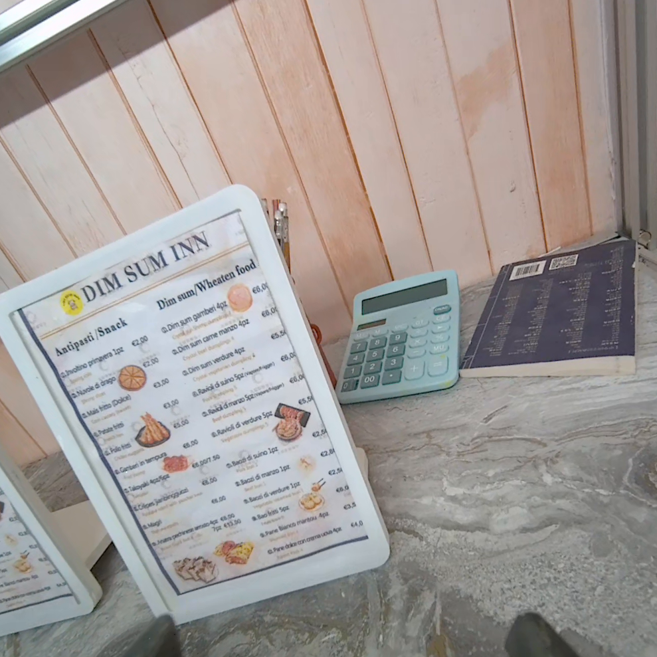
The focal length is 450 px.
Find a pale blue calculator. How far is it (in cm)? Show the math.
Location: (401, 351)
Edges: (349, 342), (459, 330)
Size in the image = sqrt((459 - 349)**2 + (342 - 330)**2) = 111 px
Actual size ~ 11.7 cm
Depth = focal length * actual size / size in the image = 450 * 11.7 / 111 = 47.4 cm
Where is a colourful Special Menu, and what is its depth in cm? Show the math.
Location: (162, 340)
Edges: (128, 262), (259, 571)
Size in the image = sqrt((259 - 128)**2 + (571 - 262)**2) = 336 px
Actual size ~ 19.7 cm
Depth = focal length * actual size / size in the image = 450 * 19.7 / 336 = 26.4 cm
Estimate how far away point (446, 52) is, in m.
0.455
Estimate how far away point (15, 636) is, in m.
0.369
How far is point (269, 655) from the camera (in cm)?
27.0
